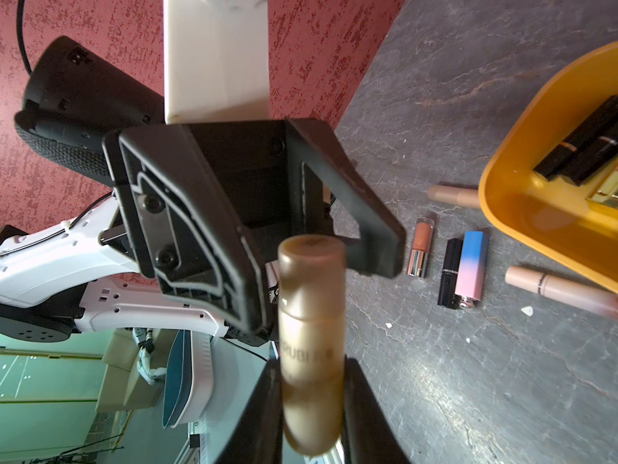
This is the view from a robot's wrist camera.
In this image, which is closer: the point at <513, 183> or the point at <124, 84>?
point at <124, 84>
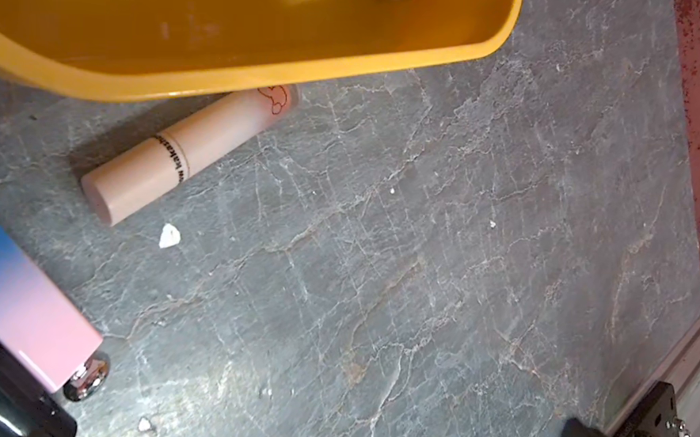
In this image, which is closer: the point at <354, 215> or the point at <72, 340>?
point at <72, 340>
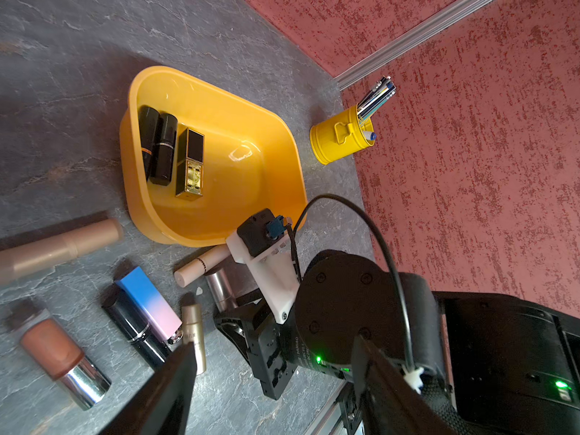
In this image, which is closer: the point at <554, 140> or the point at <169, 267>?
point at <169, 267>
